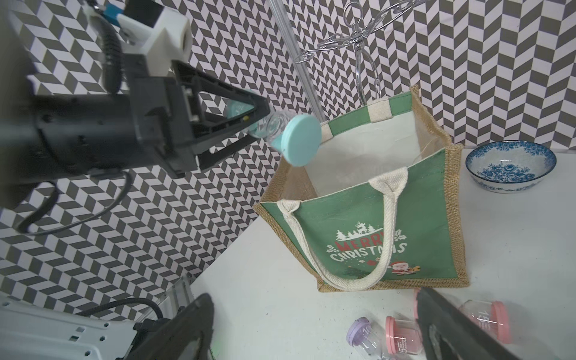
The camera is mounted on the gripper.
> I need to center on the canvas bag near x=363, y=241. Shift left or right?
right
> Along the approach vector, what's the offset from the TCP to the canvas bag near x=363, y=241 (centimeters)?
14.8
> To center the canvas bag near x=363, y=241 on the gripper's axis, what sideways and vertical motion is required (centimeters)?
7.9 right, 9.1 down
